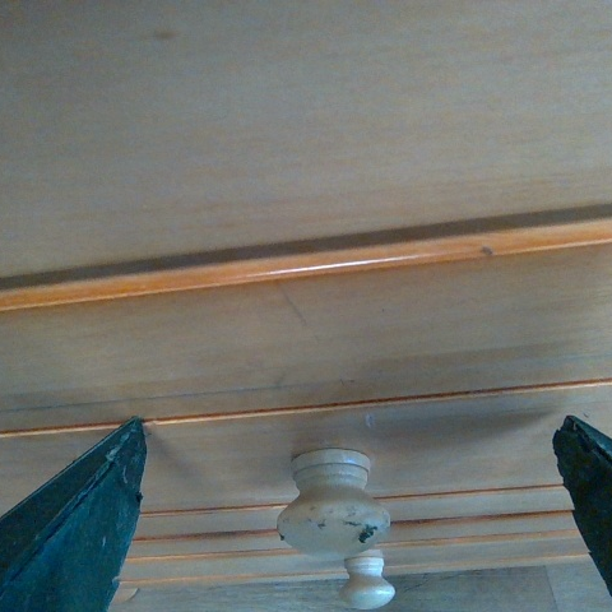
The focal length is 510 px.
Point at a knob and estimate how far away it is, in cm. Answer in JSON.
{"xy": [330, 501], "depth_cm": 10.4}
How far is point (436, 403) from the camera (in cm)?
9.5
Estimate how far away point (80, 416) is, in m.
0.096
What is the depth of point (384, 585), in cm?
23.1
